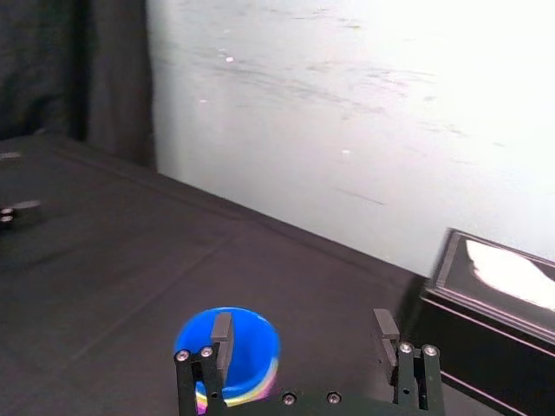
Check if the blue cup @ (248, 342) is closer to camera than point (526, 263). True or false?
true
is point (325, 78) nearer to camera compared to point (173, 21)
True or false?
true
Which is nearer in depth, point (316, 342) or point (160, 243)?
Point (316, 342) is closest.
